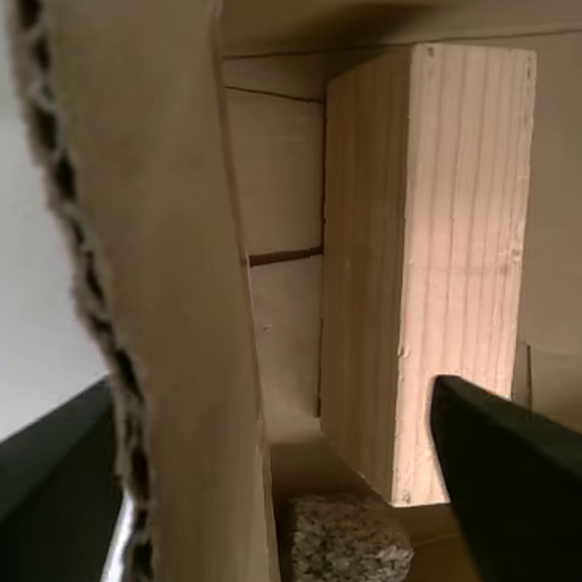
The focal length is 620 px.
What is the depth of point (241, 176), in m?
0.214
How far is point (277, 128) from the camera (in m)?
0.214
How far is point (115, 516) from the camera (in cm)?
9.3
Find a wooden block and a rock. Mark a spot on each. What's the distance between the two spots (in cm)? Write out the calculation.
Wooden block: at (427, 167), depth ≈ 15.7 cm
Rock: at (346, 554), depth ≈ 19.9 cm
Offset across the image ≈ 11.7 cm
Depth offset = 19.9 − 15.7 = 4.2 cm
Distance = √(offset across the image² + depth offset²) = √(11.7² + 4.2²) = 12.4 cm
